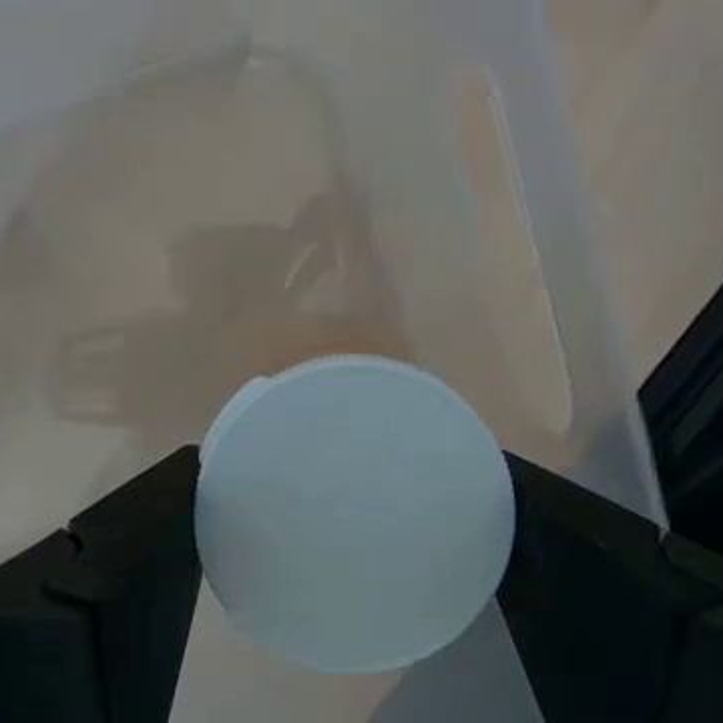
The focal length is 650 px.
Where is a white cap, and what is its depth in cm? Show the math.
Position in the image: (354, 491)
Endpoints: (354, 356), (354, 671)
Size in pixels = 671 - 356 = 315 px
True size ~ 4.6 cm
Distance = focal length * true size / size in pixels = 650 * 4.6 / 315 = 9.5 cm
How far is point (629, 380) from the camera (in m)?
0.18
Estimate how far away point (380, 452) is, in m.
0.09
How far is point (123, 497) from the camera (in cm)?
8.4
